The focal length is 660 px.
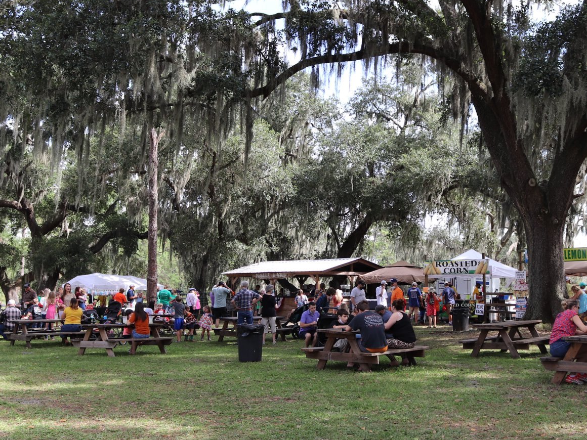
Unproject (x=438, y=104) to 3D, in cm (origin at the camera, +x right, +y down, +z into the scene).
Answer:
(507, -402, 2305)

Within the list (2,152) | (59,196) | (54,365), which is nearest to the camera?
(54,365)

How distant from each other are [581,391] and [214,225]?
19.8 meters

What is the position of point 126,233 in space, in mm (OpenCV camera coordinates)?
(-7209, 586, 28847)

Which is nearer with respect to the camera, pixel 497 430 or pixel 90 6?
pixel 497 430

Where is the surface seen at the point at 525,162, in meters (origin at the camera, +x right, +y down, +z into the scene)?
(4.99, -1.24, 14.22)

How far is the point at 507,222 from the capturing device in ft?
94.6

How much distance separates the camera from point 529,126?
1298cm

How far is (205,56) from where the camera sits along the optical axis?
45.9ft

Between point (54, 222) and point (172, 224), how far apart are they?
7319 millimetres

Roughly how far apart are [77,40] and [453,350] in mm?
8902

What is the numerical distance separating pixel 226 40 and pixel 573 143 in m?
7.60

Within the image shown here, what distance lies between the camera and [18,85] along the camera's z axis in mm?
13640

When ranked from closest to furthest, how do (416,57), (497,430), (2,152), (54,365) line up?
(497,430)
(54,365)
(416,57)
(2,152)

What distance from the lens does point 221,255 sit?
2587 cm

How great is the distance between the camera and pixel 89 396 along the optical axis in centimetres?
737

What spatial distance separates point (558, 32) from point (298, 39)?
515cm

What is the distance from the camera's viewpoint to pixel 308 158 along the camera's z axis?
28560 mm

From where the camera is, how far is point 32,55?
12.3 meters

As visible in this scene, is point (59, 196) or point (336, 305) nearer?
point (336, 305)

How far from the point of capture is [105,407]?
667cm

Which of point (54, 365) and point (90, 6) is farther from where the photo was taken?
point (90, 6)

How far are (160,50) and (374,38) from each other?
4.38 metres
